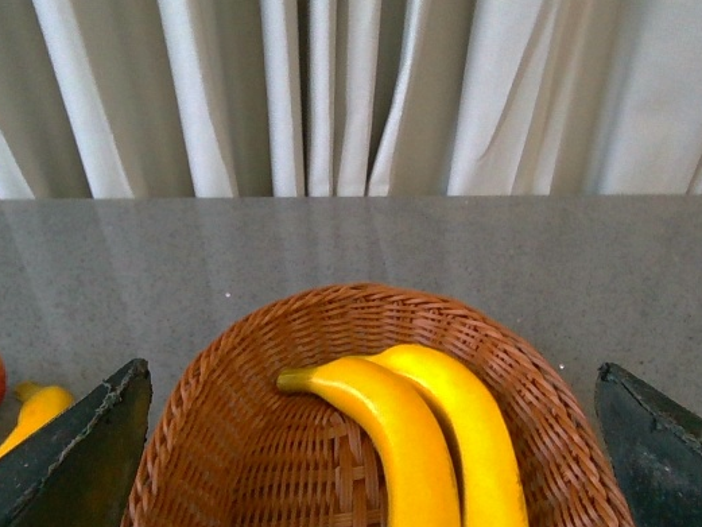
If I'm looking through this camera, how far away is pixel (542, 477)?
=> 30.8 centimetres
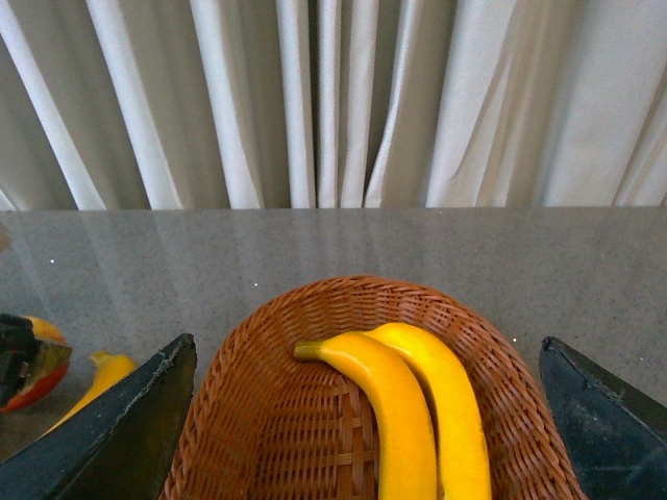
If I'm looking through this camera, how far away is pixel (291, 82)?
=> 55.4 centimetres
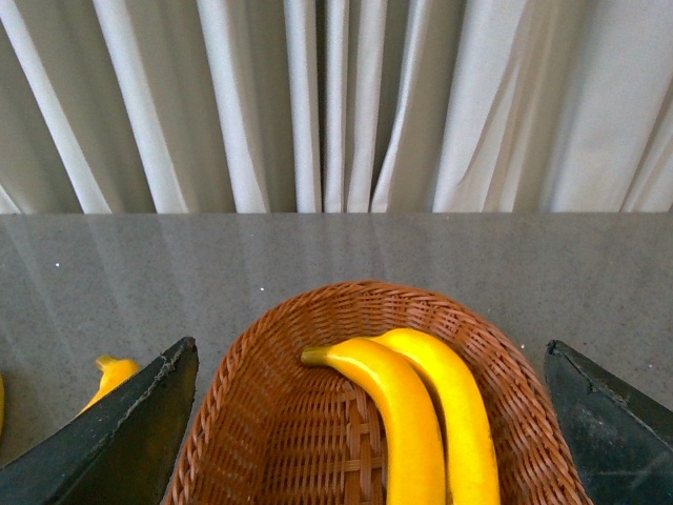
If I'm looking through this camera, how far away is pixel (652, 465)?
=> 7.0 centimetres
